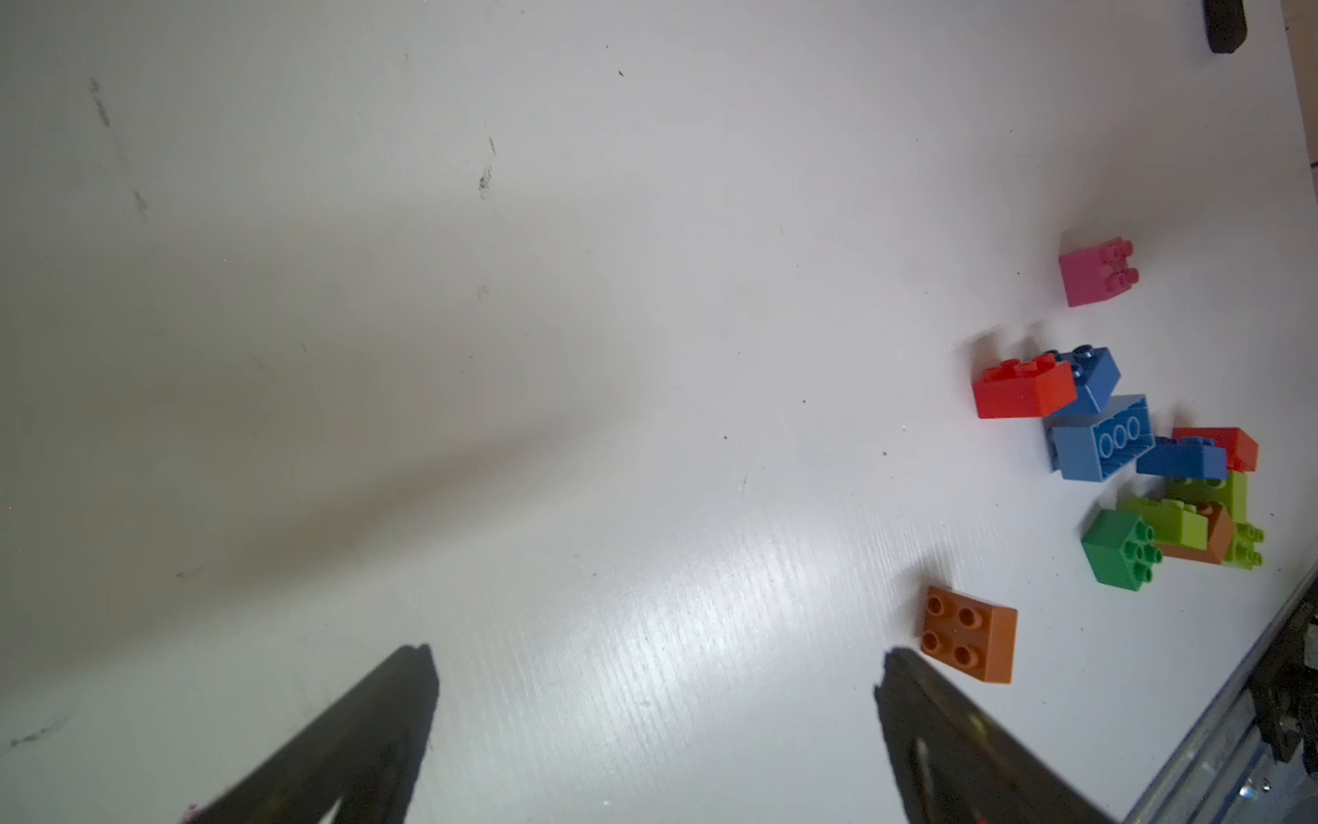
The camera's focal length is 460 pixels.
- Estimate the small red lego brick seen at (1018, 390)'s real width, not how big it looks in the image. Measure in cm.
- 2.7 centimetres.
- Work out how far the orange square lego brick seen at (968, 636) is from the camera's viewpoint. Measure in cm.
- 22.0 centimetres.
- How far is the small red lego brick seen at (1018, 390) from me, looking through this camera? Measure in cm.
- 23.5 centimetres.
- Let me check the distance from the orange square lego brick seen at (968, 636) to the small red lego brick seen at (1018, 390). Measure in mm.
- 118 millimetres.
